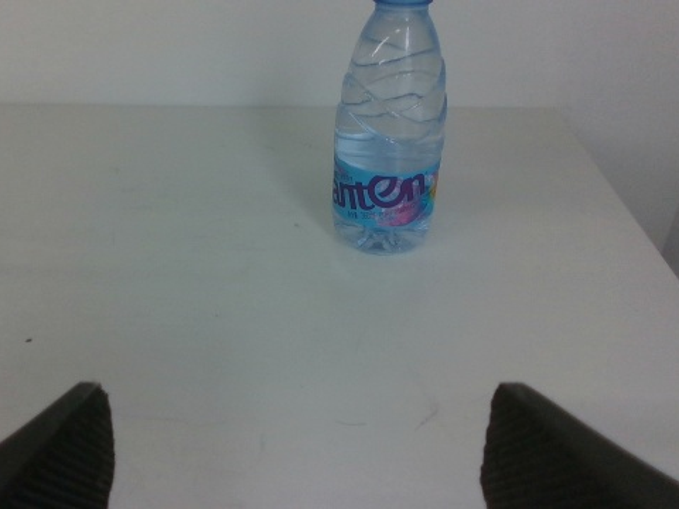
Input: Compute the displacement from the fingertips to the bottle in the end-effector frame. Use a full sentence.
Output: The move that takes the tool tip to the bottle, in its own frame, is 6.1 cm to the right, 2.2 cm up and 25.9 cm forward.
